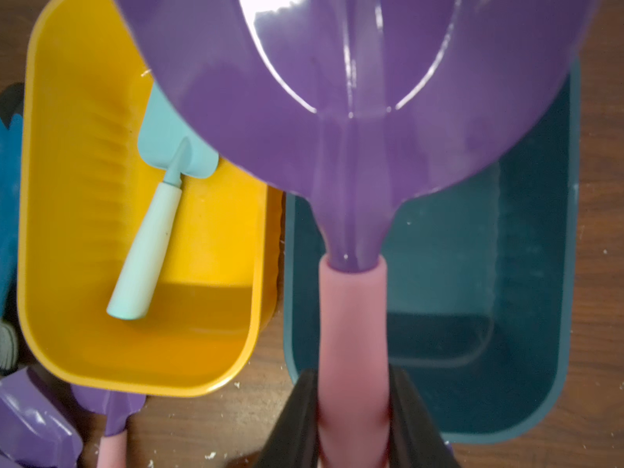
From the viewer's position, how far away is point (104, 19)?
7.84 inches

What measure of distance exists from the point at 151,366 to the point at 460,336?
22.8cm

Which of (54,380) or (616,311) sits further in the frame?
(54,380)

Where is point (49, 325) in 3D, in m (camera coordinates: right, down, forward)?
(-0.178, 0.059, 0.202)

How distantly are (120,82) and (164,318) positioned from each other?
187 mm

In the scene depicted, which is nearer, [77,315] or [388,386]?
[388,386]

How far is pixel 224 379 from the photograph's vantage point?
163 mm

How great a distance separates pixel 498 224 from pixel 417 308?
0.089 m

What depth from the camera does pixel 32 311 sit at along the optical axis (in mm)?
196

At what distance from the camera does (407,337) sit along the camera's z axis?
0.207 meters

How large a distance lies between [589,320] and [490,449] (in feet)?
0.415

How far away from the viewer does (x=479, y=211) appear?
7.78 inches

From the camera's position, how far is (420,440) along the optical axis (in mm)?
59

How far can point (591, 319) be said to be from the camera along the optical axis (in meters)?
0.186

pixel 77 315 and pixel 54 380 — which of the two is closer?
pixel 77 315

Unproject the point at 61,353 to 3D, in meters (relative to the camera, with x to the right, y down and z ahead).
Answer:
(-0.163, 0.073, 0.193)

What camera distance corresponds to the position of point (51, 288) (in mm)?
207
